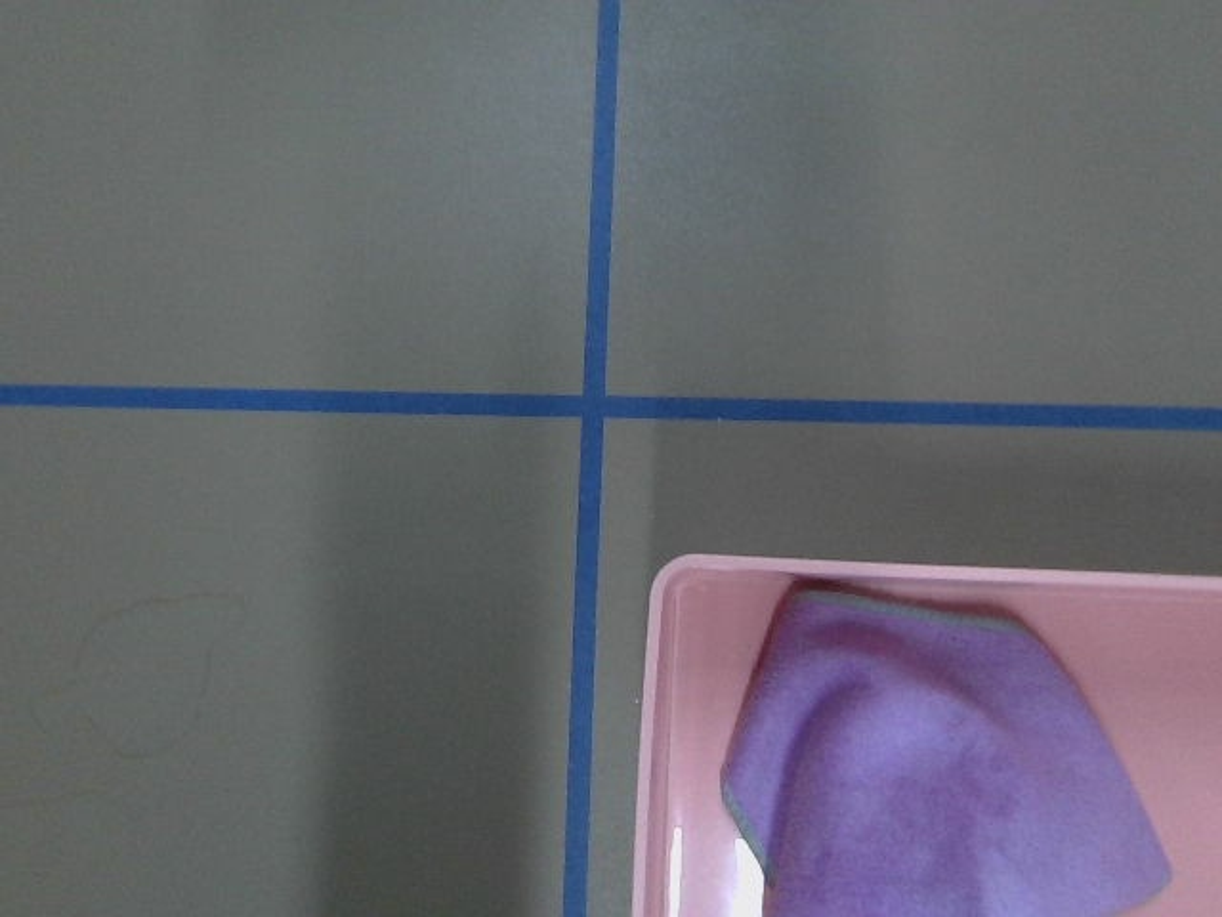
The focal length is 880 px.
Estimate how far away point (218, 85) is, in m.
0.418
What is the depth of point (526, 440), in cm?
39.3
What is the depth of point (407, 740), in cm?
38.0
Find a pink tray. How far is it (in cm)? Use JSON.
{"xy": [1135, 635], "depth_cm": 37.1}
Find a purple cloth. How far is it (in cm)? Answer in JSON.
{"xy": [923, 768], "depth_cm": 33.9}
